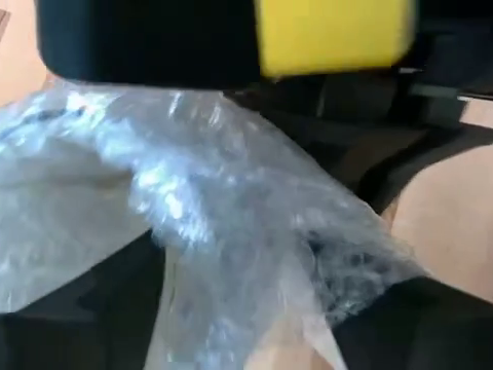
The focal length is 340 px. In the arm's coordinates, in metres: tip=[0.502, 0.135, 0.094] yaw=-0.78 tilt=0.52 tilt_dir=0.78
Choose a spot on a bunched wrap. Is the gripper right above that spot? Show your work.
Bunched wrap: pixel (221, 206)
Where the gripper would land: (240, 243)
Gap right in the image: about -0.007 m
Gap up in the image: about 0.010 m
Image right, in the arm's axes = (cos(yaw), sin(yaw)) = (cos(-0.78), sin(-0.78)) = (0.711, -0.703)
Image up, in the arm's axes = (-sin(yaw), cos(yaw)) = (0.703, 0.711)
Move = gap right * image right + gap up * image up = -0.007 * (0.711, -0.703) + 0.010 * (0.703, 0.711) = (0.002, 0.012) m
Goal = tip + move = (0.502, 0.135) + (0.002, 0.012) = (0.504, 0.147) m
Length of the move = sqrt(0.002^2 + 0.012^2) = 0.012 m
Lined up (within 0.02 m)? 0.012 < 0.02, so yes
